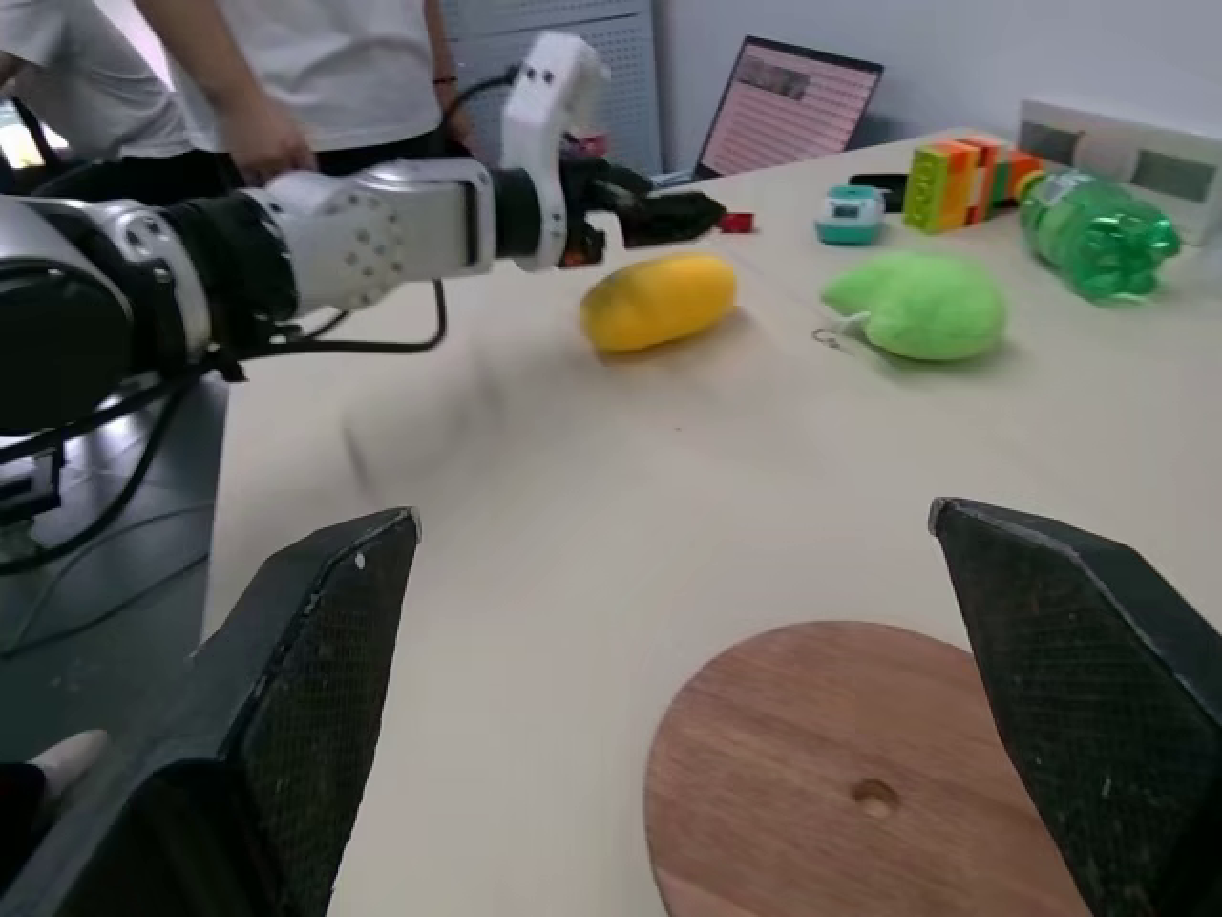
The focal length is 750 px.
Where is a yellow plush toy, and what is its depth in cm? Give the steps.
Location: (659, 300)
Endpoints: (583, 323), (733, 279)
Apparent size = sqrt((733 - 583)^2 + (323 - 279)^2) = 156 px
Physical size: about 10.7 cm
Depth = focal length * physical size / apparent size = 750 * 10.7 / 156 = 51.4 cm
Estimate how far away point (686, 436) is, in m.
0.419
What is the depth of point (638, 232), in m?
0.457
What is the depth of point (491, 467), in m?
0.410
